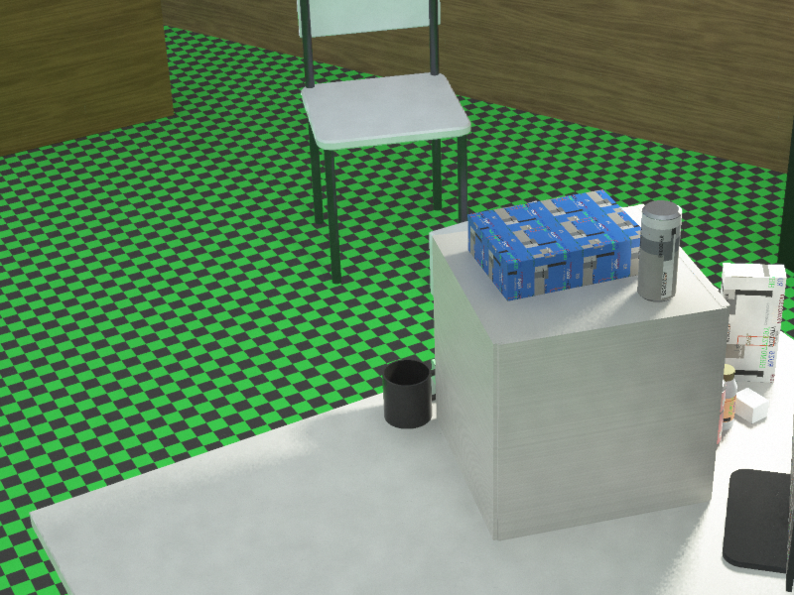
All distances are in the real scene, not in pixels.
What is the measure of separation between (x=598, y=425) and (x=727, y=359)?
0.457 metres

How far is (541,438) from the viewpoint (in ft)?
6.784

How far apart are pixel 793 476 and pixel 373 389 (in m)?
2.018

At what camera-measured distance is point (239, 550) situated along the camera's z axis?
2.144 metres

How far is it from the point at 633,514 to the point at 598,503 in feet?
0.210

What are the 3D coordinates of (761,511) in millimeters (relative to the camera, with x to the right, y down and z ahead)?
(530, 311, 2166)

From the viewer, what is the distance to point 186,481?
2287 millimetres

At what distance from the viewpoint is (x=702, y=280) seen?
6.876 ft

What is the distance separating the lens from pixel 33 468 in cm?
364.5

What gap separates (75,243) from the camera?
15.182ft

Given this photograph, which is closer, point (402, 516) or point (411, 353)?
point (402, 516)

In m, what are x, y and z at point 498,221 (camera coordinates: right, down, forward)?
(0.146, -0.109, 2.138)

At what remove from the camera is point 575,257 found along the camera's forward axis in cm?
206.4

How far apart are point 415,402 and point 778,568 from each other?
61.7 centimetres

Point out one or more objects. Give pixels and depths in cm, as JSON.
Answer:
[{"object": "mug", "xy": [407, 393], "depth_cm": 234.8}, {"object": "can", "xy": [659, 251], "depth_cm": 200.5}]

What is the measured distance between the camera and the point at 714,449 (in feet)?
7.088

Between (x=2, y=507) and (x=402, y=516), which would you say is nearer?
(x=402, y=516)

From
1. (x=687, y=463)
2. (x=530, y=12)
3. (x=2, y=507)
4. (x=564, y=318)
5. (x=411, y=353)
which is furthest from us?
(x=530, y=12)
